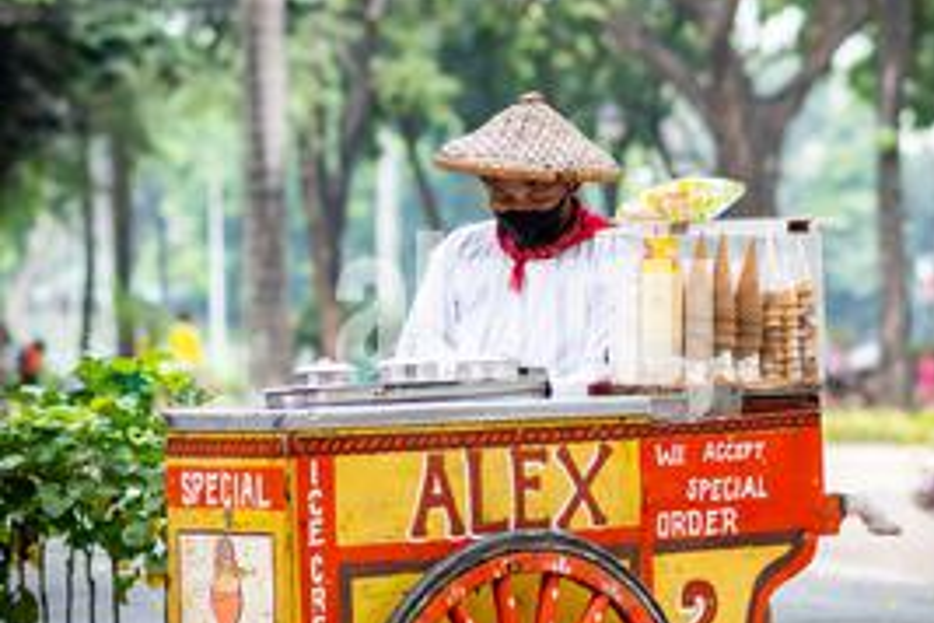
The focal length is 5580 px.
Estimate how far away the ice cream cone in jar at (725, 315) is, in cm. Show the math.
Opposite edges: (724, 236), (724, 376)
True size ≈ 32.5 cm
Apparent size = 376 - 236 = 140 px
Depth = focal length × true size / apparent size = 5580 × 32.5 / 140 = 1295.4 cm
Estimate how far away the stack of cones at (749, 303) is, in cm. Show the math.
Opposite edges: (749, 242), (749, 382)
True size ≈ 32.8 cm
Apparent size = 382 - 242 = 140 px
Depth = focal length × true size / apparent size = 5580 × 32.8 / 140 = 1307.3 cm
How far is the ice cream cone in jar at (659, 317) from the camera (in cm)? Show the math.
Opposite edges: (662, 229), (661, 386)
True size ≈ 36.4 cm
Apparent size = √((662 - 661)² + (386 - 229)²) = 157 px
Depth = focal length × true size / apparent size = 5580 × 36.4 / 157 = 1293.7 cm
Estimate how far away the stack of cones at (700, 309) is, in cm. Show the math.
Opposite edges: (699, 233), (698, 385)
True size ≈ 35.5 cm
Apparent size = √((699 - 698)² + (385 - 233)²) = 152 px
Depth = focal length × true size / apparent size = 5580 × 35.5 / 152 = 1303.2 cm
